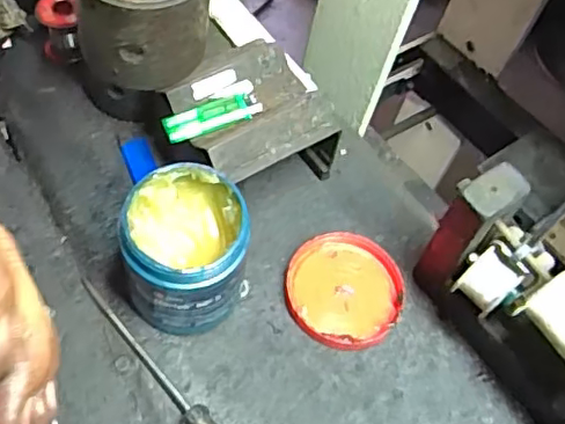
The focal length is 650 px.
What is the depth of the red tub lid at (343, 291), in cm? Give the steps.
Edges: (284, 291), (404, 291)
Actual span ≈ 9.6 cm
Apparent span = 404 - 284 = 120 px
Depth = focal length × actual span / apparent span = 650 × 9.6 / 120 = 52.0 cm
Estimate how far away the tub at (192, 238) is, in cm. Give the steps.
Edges: (184, 163), (184, 335)
Actual span ≈ 12.6 cm
Apparent span = 335 - 163 = 172 px
Depth = focal length × actual span / apparent span = 650 × 12.6 / 172 = 47.6 cm
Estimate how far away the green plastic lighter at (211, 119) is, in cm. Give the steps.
Edges: (168, 138), (261, 102)
Actual span ≈ 8.0 cm
Apparent span = √((261 - 168)² + (138 - 102)²) = 100 px
Depth = focal length × actual span / apparent span = 650 × 8.0 / 100 = 52.0 cm
